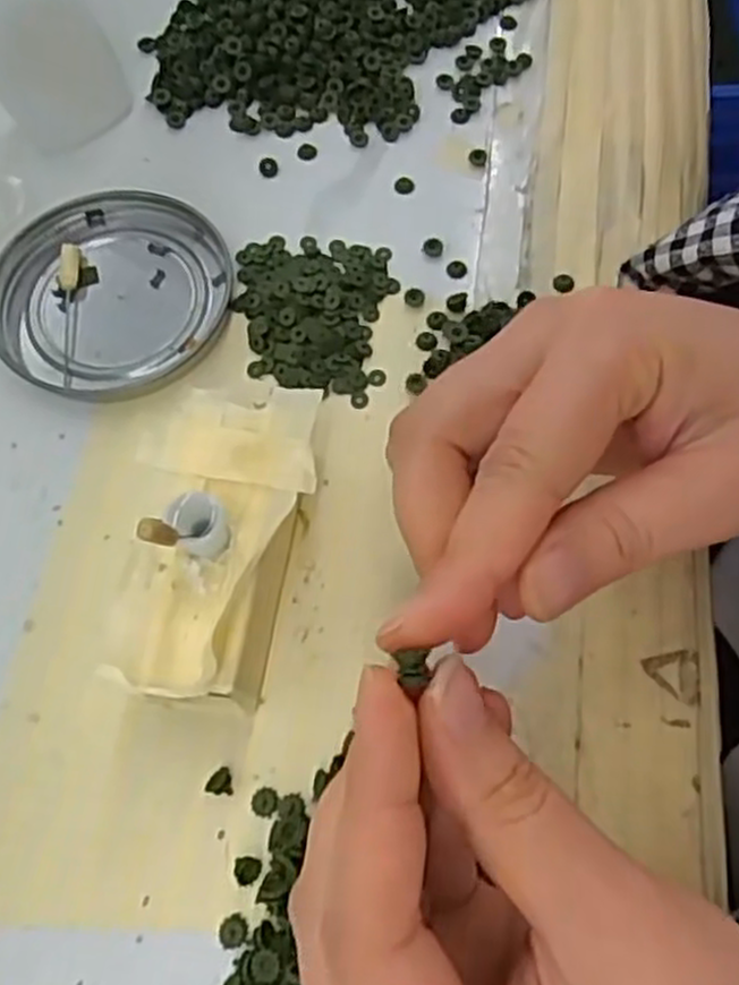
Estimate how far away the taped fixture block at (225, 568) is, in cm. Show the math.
Opposite edges: (233, 398), (177, 701)
True span ≈ 8.7 cm
Span in the image = √((233 − 177)² + (701 − 398)²) = 308 px
Focal length ≈ 870 px
Depth = focal length × true span ÷ span in the image = 870 × 8.7 ÷ 308 = 24.6 cm
